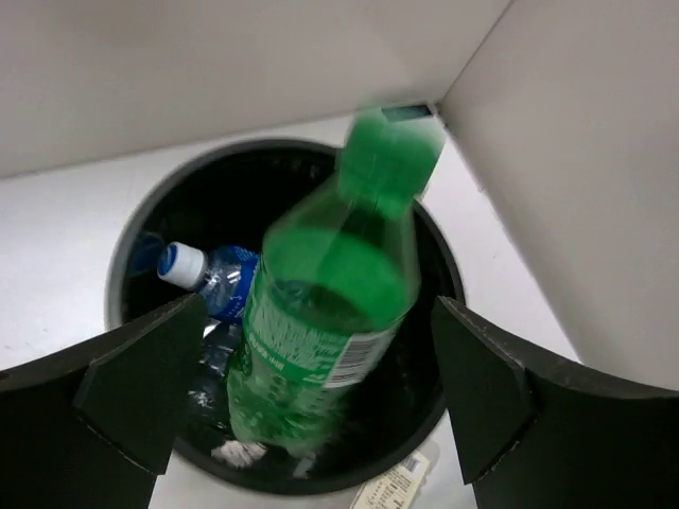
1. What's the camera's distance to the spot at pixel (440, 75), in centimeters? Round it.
69 centimeters
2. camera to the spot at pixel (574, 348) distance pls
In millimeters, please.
641 millimeters
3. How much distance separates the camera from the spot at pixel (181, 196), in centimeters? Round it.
29 centimeters
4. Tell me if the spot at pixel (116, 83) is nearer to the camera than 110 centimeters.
yes
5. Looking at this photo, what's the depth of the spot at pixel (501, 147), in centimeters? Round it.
66 centimeters
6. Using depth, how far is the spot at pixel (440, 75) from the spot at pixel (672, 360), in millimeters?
525 millimeters
